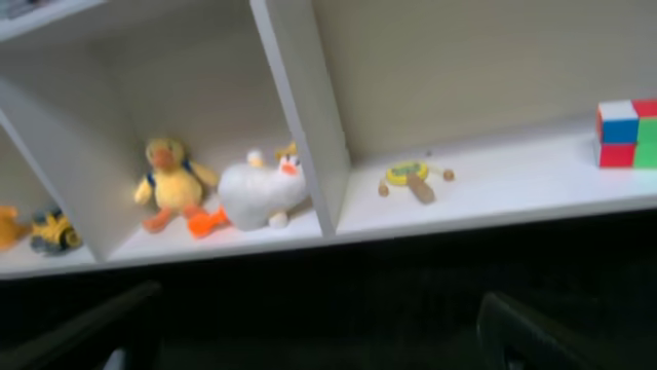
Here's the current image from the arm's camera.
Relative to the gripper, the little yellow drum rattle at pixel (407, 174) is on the right.
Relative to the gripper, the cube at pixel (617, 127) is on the right.
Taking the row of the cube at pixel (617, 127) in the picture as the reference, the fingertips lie below it.
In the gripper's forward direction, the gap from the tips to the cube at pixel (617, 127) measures 22.2 cm.
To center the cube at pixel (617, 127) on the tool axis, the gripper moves 25.8 cm to the right and 2.1 cm down.
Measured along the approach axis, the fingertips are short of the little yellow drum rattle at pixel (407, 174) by 29.1 cm.
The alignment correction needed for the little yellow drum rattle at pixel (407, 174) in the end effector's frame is 9.0 cm to the right and 10.2 cm down.
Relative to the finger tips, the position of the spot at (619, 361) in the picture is lower.
